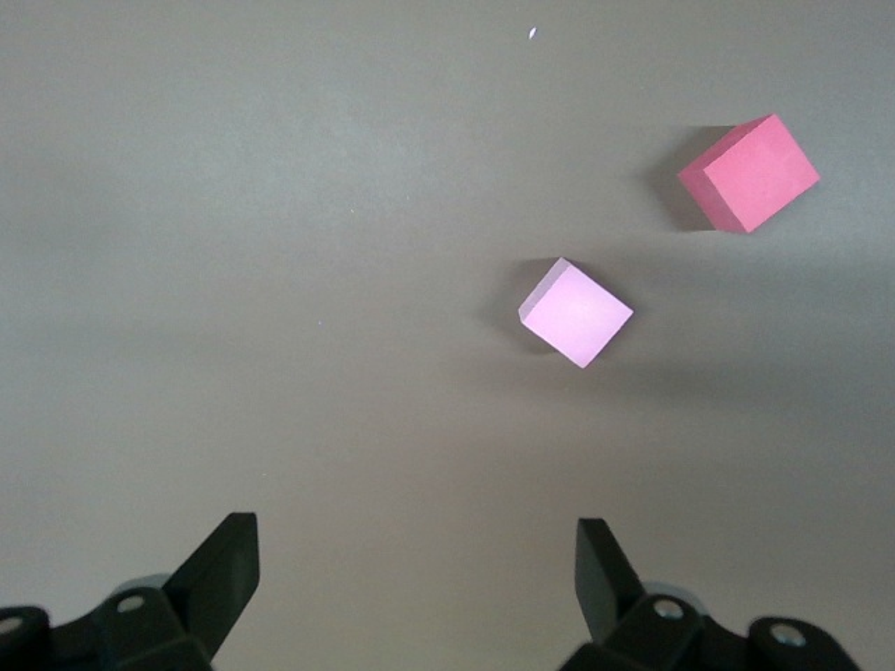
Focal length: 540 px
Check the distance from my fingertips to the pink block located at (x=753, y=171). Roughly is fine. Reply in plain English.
The separation between the fingertips and the pink block located at (x=753, y=171) measures 0.37 m.
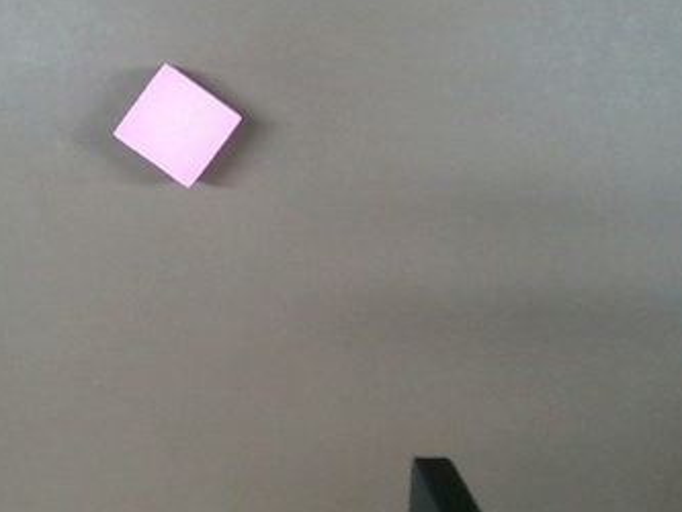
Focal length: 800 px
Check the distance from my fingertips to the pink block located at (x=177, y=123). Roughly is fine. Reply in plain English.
The separation between the fingertips and the pink block located at (x=177, y=123) measures 0.39 m.
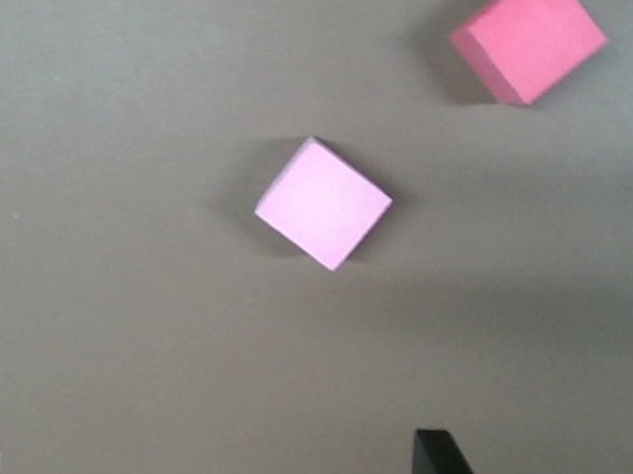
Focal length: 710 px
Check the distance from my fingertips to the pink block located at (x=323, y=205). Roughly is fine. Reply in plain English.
The separation between the fingertips and the pink block located at (x=323, y=205) measures 0.30 m.
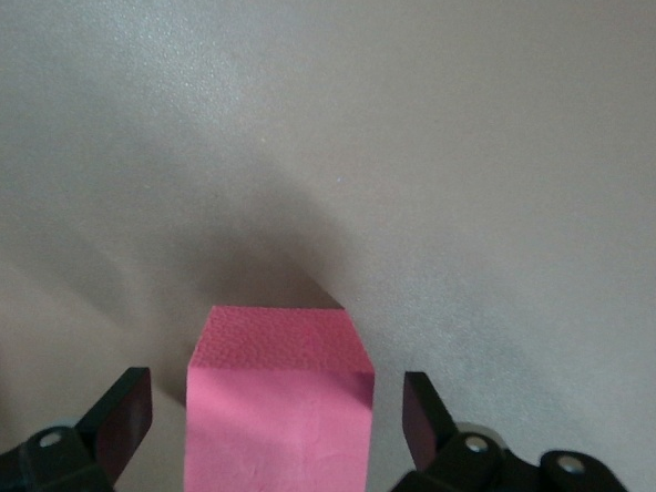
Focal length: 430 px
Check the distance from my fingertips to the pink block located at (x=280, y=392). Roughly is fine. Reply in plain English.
The separation between the fingertips and the pink block located at (x=280, y=392) measures 0.03 m.
